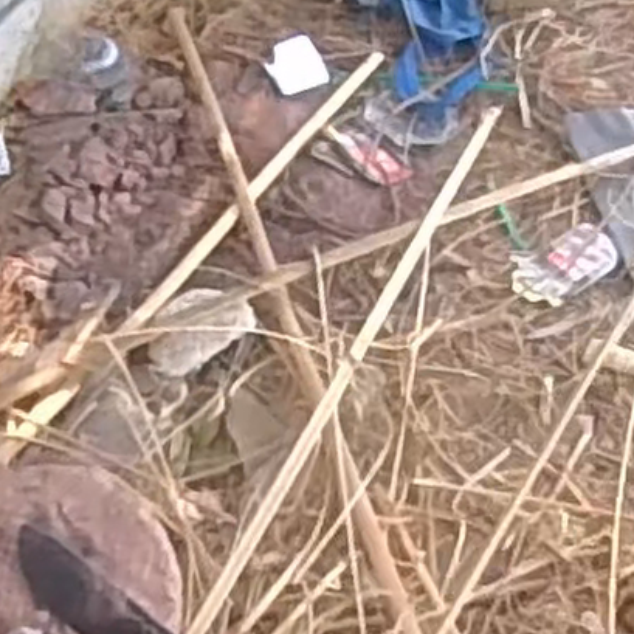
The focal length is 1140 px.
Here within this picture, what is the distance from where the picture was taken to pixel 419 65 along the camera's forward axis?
125.4cm

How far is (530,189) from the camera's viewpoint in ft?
3.745

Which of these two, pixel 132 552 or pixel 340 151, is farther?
pixel 340 151

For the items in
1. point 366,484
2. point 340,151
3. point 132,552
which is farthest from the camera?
point 340,151

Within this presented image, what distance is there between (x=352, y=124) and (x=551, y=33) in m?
0.274

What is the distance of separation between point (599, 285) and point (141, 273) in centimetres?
42.9

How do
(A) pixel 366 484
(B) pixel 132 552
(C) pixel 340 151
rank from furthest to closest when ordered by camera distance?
(C) pixel 340 151 > (A) pixel 366 484 > (B) pixel 132 552

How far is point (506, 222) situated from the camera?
43.74 inches

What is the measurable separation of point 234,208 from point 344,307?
157mm

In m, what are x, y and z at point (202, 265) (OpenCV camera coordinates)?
(-0.108, -0.050, 1.088)

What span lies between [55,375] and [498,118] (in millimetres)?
532

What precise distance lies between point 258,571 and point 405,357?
23.5 cm

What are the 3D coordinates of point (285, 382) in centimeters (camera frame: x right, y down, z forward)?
(-2.6, 5.5, 101.6)

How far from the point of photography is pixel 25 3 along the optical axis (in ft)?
3.888

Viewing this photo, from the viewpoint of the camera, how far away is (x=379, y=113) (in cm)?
121.5

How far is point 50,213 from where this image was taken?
1119 mm

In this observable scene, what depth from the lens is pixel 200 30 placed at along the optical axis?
4.210ft

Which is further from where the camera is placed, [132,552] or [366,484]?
[366,484]

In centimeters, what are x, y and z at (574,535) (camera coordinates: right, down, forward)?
(19.8, 16.6, 88.6)

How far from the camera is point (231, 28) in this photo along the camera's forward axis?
50.80 inches

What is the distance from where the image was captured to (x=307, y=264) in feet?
3.463

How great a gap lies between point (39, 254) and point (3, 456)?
0.219 m
